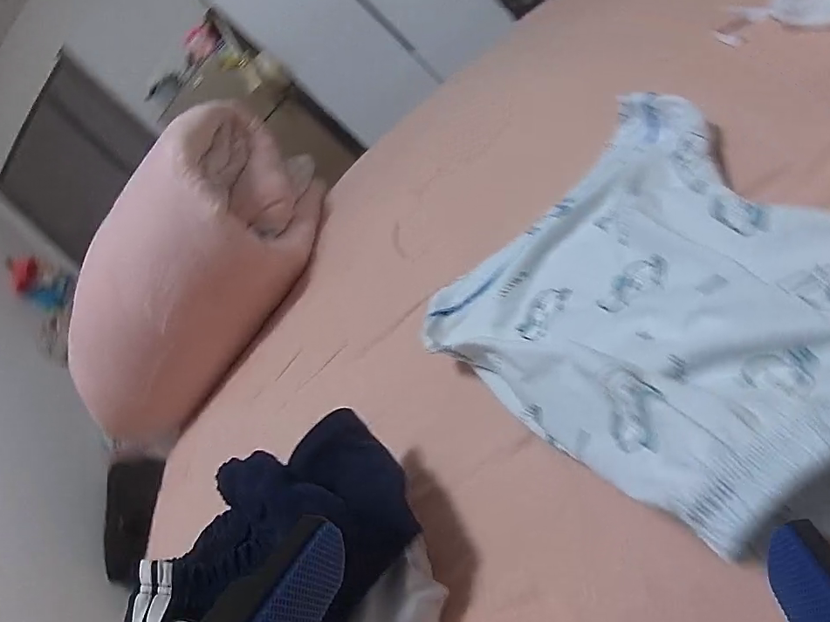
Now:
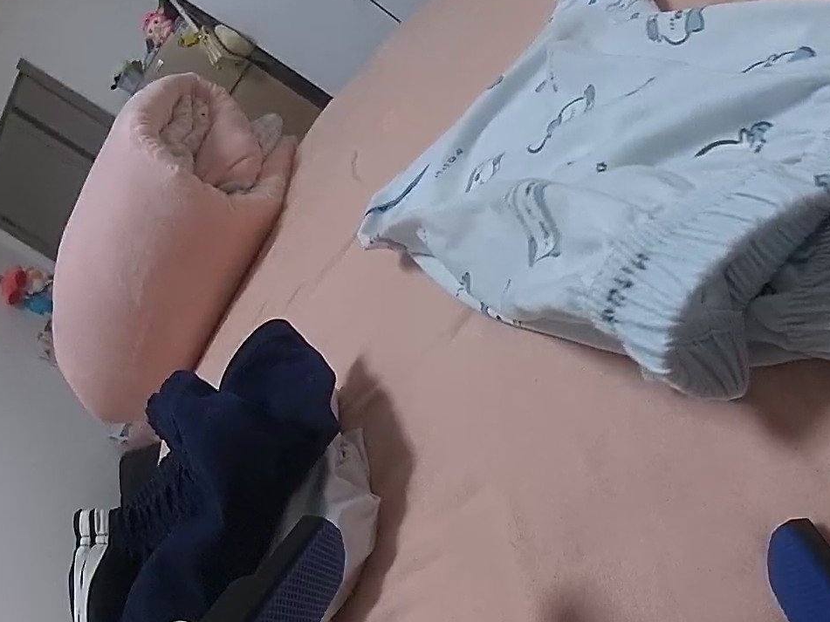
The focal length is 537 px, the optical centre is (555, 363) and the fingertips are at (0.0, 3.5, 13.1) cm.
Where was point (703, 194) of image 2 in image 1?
[767, 437]
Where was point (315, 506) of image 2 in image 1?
[393, 595]
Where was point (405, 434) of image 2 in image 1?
[468, 534]
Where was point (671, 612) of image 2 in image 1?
out of view
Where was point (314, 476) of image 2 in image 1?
[391, 570]
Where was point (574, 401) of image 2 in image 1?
[632, 537]
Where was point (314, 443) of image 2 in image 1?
[393, 541]
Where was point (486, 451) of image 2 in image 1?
[550, 564]
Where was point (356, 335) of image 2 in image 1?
[410, 426]
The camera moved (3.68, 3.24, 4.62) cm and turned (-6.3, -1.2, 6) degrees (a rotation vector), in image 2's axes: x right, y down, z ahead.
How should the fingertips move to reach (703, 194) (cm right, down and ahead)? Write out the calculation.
Same point in image 1: (767, 437)
Lens distortion: too large to triangulate
Depth ≈ 10.7 cm
Right of the camera ≈ 3.1 cm
Down from the camera ≈ -3.6 cm
Offset = (right, down, depth) − fingertips = (3.1, -3.6, 10.7) − (0.0, 3.5, 13.1) = (3.1, -7.1, -2.4) cm
Between the fingers? no
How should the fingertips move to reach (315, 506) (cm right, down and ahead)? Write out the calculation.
Same point in image 1: (393, 595)
Lens distortion: too large to triangulate
Depth ≈ 18.7 cm
Right of the camera ≈ -9.3 cm
Down from the camera ≈ 5.5 cm
Offset = (right, down, depth) − fingertips = (-9.3, 5.5, 18.7) − (0.0, 3.5, 13.1) = (-9.3, 2.0, 5.6) cm
Between the fingers? no
